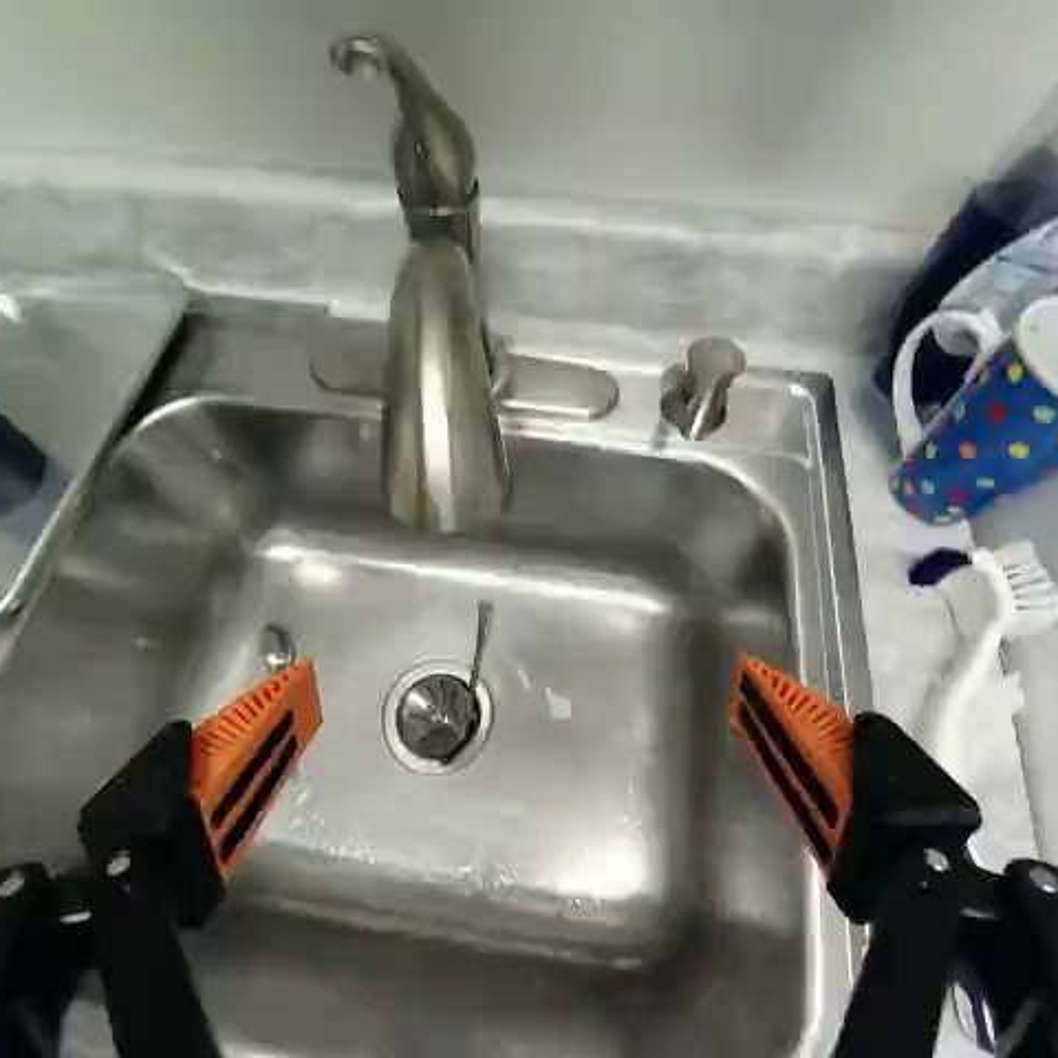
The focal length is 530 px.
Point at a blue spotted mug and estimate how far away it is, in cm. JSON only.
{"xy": [1056, 386], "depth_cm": 26.6}
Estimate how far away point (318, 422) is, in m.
0.451
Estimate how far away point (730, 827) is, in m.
0.376
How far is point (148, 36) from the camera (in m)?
0.342
